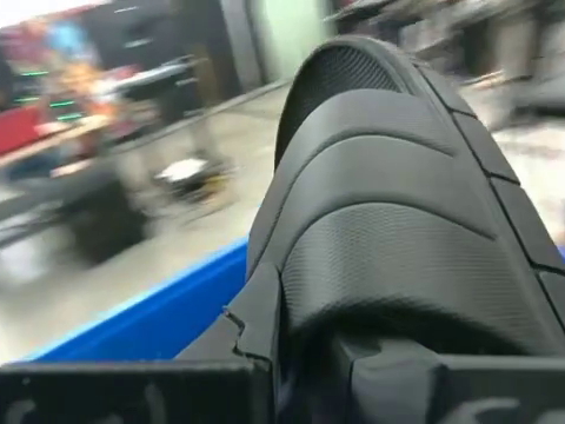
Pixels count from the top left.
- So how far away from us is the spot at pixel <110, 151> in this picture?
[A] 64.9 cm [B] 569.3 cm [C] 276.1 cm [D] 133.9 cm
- C
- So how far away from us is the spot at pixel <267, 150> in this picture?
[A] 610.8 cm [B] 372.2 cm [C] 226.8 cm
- B
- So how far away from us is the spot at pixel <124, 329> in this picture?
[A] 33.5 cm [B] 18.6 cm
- A
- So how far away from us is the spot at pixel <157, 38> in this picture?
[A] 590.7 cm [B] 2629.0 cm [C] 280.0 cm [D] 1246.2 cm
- C
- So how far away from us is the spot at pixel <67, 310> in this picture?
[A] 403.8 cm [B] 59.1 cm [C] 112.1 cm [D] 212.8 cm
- D
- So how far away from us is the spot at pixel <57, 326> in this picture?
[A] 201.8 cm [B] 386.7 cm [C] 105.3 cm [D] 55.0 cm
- A
